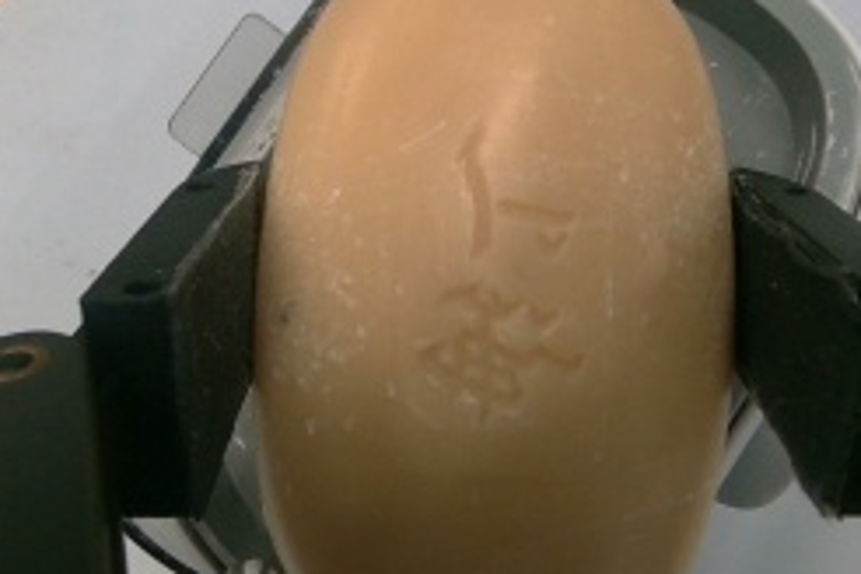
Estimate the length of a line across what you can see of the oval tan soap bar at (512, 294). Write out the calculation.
True size ~ 5.3 cm
Edge pixels: (260, 294), (729, 294)
Apparent size = 729 - 260 = 469 px
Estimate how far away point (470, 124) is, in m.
0.08
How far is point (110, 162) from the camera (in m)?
0.17
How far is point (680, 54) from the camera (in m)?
0.09
